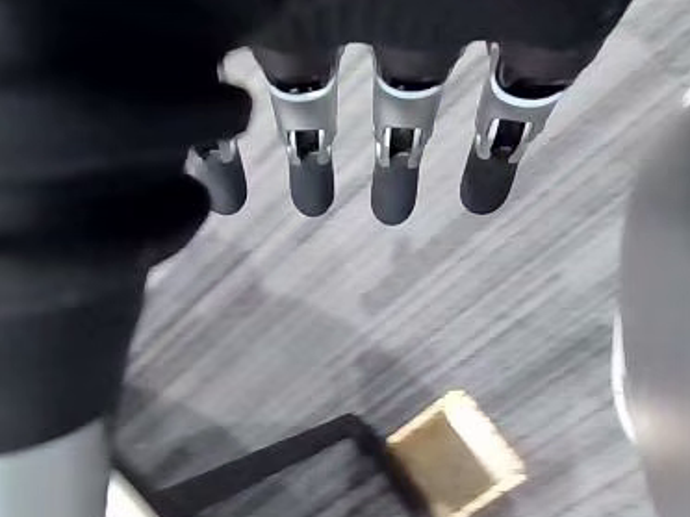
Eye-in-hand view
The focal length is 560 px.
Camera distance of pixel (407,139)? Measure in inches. 7 in
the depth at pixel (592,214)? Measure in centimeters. 63 cm
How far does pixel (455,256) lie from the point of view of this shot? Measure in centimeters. 66 cm
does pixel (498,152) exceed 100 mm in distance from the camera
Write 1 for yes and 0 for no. 1
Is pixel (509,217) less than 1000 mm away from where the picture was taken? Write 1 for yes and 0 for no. 1
